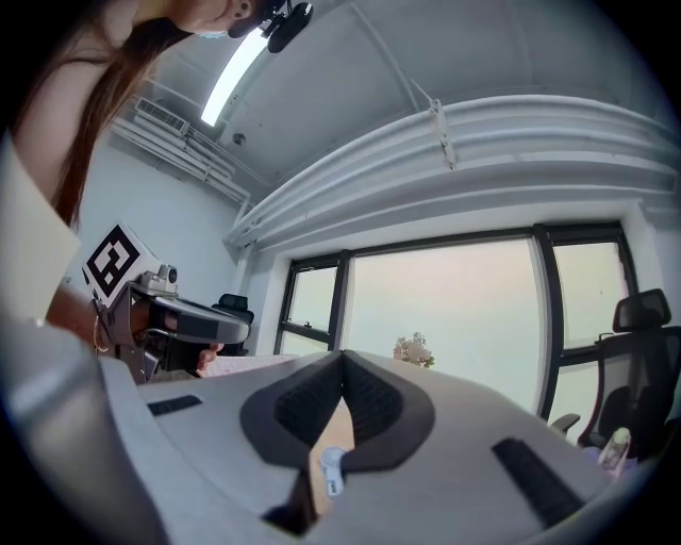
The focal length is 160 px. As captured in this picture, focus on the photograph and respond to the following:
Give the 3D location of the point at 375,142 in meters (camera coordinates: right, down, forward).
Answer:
(0.171, -0.708, 0.726)

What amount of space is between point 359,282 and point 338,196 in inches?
32.38

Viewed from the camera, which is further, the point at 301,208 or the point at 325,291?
the point at 325,291

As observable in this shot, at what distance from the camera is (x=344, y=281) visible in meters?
1.574

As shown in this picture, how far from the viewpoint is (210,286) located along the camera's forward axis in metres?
2.042

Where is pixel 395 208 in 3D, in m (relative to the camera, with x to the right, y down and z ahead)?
(0.396, -0.493, 1.155)

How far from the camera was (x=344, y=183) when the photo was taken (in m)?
1.078

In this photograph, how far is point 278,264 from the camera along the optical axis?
6.787 feet

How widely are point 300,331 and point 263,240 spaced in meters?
1.528

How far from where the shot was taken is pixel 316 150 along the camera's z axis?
2003 millimetres

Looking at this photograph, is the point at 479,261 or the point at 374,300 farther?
the point at 374,300

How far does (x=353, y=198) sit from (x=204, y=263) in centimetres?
237.5

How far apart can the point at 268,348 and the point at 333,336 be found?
102.4cm

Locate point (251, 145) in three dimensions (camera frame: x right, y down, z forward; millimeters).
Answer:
(-1422, -1966, 1903)

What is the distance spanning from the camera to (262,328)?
1808 mm

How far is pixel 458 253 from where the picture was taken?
1096 mm

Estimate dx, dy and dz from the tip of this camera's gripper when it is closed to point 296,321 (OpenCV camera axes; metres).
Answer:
(-0.592, 0.577, 1.842)

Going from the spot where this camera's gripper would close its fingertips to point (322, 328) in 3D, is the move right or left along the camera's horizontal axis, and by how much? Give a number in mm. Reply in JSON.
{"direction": "left", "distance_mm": 214}

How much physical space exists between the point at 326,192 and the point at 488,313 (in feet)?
4.846

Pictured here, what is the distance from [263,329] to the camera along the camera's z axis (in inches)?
71.61

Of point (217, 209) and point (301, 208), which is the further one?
point (217, 209)

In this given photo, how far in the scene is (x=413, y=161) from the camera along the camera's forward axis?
79.8 cm

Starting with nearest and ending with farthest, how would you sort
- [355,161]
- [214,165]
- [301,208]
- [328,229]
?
[355,161]
[301,208]
[328,229]
[214,165]

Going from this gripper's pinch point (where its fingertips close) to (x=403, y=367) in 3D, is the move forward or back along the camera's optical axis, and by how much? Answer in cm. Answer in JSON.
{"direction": "back", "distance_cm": 2.6}

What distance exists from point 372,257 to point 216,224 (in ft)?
8.243

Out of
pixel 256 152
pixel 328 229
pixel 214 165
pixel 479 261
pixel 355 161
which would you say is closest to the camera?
pixel 355 161

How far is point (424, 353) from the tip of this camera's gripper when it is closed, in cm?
62.2
